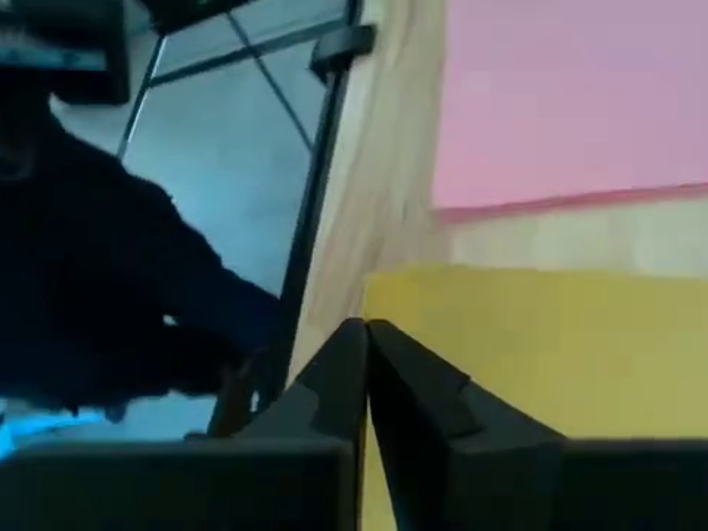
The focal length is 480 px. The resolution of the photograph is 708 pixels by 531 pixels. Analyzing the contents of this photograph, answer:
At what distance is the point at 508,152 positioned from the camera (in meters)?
0.281

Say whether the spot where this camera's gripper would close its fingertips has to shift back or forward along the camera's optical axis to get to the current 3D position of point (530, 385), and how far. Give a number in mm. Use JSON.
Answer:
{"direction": "forward", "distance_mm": 121}

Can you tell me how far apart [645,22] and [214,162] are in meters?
1.716

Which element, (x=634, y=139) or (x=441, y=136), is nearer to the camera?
(x=634, y=139)

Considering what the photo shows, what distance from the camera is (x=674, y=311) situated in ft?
0.702

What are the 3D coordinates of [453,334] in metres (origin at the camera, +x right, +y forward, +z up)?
(0.052, 0.257, -0.036)

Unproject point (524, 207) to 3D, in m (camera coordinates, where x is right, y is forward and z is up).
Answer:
(0.092, 0.266, 0.032)

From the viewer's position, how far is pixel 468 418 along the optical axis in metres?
0.065

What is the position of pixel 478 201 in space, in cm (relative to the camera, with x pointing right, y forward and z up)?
(7.1, 27.9, 3.7)

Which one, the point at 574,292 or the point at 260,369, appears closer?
the point at 574,292

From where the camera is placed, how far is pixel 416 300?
275 mm

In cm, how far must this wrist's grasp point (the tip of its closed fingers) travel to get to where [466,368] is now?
15.2

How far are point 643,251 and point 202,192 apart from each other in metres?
1.724

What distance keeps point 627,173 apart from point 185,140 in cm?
197.4

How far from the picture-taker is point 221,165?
1782 mm

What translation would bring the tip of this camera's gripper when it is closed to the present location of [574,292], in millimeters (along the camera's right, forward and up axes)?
(102, 127, 6)

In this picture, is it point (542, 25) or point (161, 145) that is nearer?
point (542, 25)

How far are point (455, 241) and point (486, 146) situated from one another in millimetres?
61

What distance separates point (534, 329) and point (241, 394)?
16.7 centimetres

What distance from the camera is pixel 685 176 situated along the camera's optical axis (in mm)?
231

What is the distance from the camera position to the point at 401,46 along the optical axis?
1.164ft

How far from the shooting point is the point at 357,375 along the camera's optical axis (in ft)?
0.252

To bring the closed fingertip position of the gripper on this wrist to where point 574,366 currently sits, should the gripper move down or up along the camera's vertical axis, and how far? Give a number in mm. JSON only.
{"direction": "down", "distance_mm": 27}

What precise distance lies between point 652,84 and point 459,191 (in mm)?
109

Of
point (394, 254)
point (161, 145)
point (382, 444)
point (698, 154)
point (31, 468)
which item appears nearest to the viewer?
point (31, 468)

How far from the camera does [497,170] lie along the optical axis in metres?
0.280

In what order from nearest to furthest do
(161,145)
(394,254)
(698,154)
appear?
(698,154), (394,254), (161,145)
